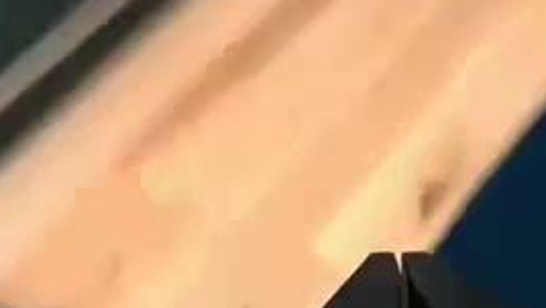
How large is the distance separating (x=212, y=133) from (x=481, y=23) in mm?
179

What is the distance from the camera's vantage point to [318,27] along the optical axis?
41.2 cm

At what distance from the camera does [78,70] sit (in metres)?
0.417

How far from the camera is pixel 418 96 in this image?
388 millimetres

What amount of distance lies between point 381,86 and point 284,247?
0.372 feet

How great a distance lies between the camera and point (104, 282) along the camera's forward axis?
0.366m

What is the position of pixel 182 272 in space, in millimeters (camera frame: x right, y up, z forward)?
(-48, -64, 363)

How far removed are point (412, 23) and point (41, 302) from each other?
268 millimetres

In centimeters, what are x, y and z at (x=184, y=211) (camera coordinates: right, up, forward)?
(-4.8, -3.2, 37.6)

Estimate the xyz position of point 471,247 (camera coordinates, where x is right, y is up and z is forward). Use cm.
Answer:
(10.9, -5.1, 35.1)

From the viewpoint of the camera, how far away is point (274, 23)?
1.367 feet

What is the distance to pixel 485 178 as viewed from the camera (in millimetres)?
365

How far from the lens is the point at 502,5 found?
406mm

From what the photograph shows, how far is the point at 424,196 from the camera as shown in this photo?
365mm

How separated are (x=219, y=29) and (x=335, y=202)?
5.29 inches

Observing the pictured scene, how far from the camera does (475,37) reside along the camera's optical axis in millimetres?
399

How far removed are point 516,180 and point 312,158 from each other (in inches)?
4.60

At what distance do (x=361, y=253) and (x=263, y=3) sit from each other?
172 mm
